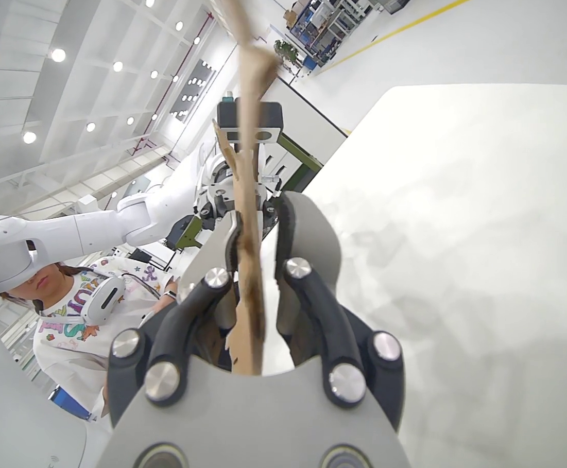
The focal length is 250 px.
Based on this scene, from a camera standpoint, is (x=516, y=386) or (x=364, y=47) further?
(x=364, y=47)

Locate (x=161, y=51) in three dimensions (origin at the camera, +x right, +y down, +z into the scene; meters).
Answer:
(-2.436, -3.655, 4.308)

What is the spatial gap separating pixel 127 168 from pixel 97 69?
6.678ft

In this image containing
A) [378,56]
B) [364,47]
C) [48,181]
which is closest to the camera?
[378,56]

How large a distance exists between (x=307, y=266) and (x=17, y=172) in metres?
5.44

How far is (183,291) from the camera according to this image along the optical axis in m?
0.08

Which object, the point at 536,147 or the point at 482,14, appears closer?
the point at 536,147

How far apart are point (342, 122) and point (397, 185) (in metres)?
1.79

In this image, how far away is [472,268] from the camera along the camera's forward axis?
0.21m

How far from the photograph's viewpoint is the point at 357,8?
2.47 m

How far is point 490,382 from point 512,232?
11.5cm

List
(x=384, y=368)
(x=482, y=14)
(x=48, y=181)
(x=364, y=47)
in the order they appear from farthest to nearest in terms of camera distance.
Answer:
(x=48, y=181)
(x=364, y=47)
(x=482, y=14)
(x=384, y=368)

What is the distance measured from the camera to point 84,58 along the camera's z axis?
10.538 feet

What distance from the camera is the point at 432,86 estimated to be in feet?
1.22

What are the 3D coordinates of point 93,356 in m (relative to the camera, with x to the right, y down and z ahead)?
(-0.555, 0.362, 0.698)

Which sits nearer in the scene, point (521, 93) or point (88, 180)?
point (521, 93)

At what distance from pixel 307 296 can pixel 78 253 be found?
57.5cm

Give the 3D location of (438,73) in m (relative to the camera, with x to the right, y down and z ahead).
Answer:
(0.838, -0.859, 1.216)

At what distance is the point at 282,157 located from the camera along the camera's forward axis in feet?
5.07

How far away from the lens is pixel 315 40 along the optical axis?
2.94 m

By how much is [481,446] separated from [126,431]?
20.8 centimetres

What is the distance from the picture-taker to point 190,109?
16.198 feet

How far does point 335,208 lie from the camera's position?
0.45 meters
